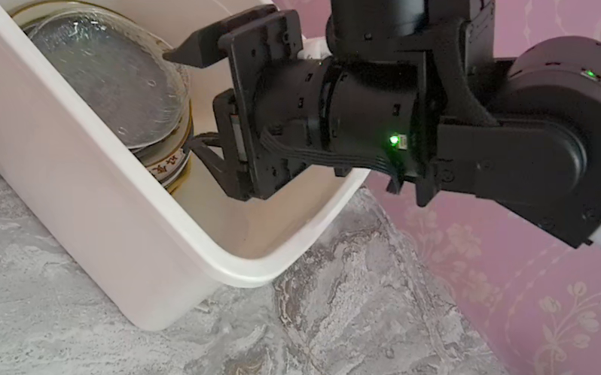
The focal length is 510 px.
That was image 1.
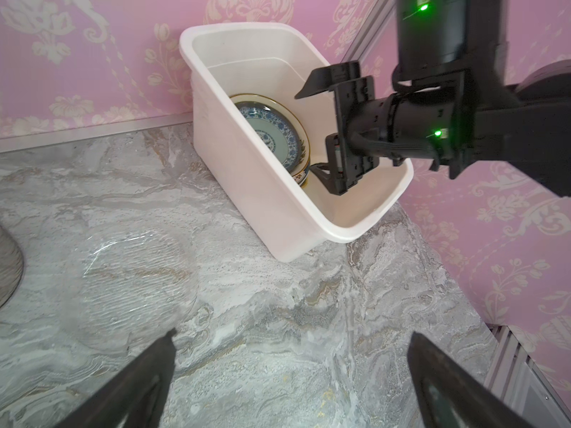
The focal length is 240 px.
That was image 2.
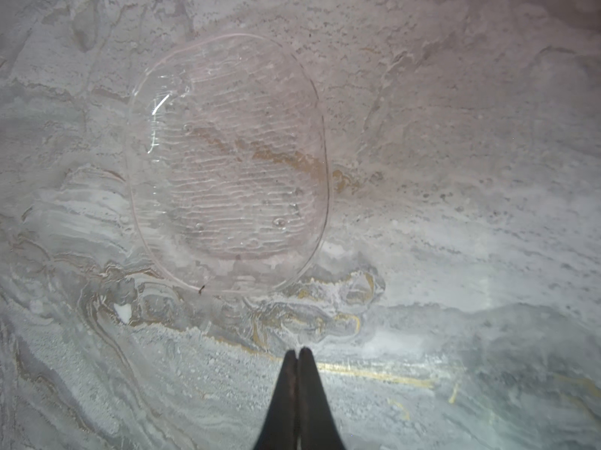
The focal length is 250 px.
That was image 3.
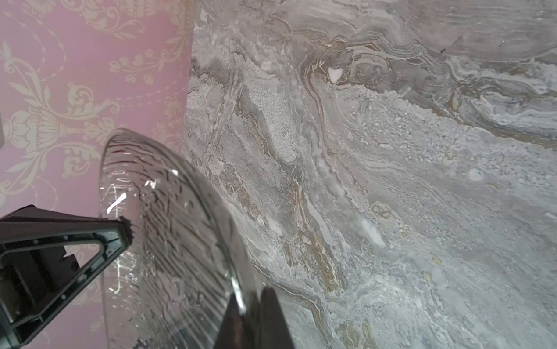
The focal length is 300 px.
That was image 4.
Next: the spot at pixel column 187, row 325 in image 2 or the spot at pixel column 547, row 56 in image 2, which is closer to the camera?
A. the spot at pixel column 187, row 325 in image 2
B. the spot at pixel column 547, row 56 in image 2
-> A
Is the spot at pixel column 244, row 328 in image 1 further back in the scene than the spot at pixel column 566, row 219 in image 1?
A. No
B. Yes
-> B
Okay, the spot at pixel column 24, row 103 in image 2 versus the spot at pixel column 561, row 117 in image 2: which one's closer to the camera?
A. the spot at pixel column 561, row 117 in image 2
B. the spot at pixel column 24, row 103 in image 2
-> A
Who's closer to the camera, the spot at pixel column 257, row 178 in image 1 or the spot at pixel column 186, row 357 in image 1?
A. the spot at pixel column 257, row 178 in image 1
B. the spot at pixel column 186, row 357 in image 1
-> A
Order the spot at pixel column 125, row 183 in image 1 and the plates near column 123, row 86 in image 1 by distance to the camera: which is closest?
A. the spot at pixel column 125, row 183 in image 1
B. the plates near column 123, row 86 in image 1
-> A
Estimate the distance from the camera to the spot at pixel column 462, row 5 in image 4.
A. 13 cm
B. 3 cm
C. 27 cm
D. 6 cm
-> C
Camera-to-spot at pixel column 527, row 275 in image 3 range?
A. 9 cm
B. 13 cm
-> B
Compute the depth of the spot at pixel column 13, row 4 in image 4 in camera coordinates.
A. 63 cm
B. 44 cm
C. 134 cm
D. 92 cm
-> B
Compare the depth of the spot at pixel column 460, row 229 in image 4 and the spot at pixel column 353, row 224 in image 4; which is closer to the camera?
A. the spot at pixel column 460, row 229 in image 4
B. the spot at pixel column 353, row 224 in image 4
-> A
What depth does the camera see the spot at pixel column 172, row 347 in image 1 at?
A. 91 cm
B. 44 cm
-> B
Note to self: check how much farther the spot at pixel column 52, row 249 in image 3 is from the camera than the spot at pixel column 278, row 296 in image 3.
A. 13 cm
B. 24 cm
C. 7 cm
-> C
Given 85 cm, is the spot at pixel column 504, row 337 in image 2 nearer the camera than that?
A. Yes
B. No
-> A
